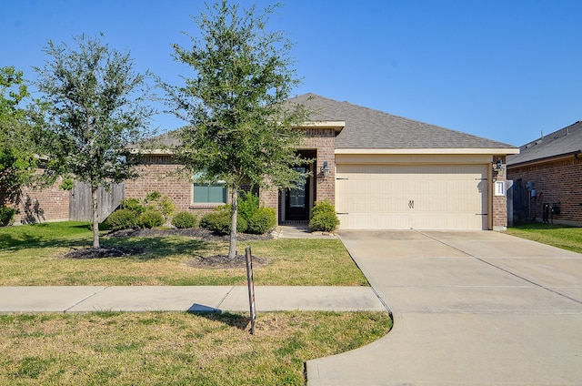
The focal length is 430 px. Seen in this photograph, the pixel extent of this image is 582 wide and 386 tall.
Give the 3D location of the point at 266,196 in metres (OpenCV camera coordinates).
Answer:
(-0.88, 0.12, 15.76)

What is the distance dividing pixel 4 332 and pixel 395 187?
44.2ft

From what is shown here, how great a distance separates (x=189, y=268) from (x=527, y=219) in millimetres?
16322

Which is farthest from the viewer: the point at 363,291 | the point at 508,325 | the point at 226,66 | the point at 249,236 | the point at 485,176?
the point at 485,176

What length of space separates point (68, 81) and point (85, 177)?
2.18 meters

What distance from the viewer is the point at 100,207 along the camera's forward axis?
58.5 feet

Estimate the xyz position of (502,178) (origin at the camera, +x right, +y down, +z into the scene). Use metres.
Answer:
(7.74, -0.52, 15.73)

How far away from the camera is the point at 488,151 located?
15.4 metres

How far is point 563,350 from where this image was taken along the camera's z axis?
161 inches

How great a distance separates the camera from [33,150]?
9500 millimetres

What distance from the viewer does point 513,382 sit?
3.45 metres

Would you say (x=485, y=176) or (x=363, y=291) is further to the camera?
(x=485, y=176)

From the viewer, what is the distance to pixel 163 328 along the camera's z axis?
483cm

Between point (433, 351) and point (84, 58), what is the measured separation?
949cm

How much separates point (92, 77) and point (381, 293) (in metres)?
7.92

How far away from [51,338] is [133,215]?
11.0 meters

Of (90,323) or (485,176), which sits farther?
(485,176)

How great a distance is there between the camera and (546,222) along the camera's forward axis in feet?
56.9

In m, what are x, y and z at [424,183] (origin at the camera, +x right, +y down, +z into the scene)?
(4.97, -0.36, 16.02)

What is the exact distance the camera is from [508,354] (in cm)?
402

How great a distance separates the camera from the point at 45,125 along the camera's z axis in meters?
9.58

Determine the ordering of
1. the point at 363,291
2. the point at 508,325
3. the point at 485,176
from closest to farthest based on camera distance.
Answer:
the point at 508,325 → the point at 363,291 → the point at 485,176

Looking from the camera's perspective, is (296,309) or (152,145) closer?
(296,309)
